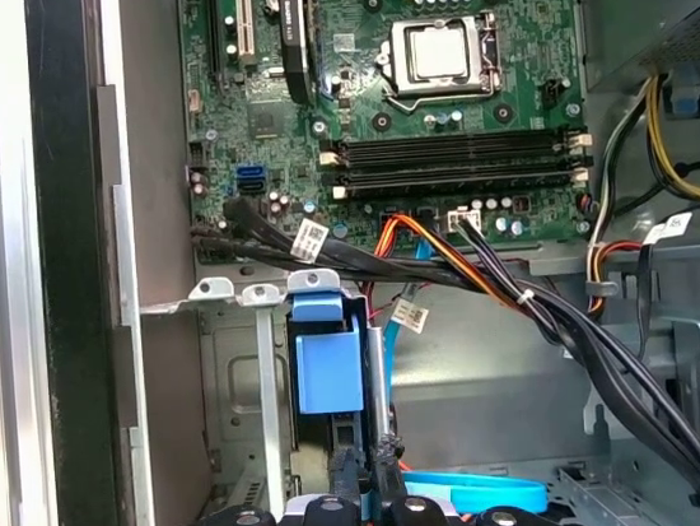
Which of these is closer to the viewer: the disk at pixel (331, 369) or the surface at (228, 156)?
the disk at pixel (331, 369)
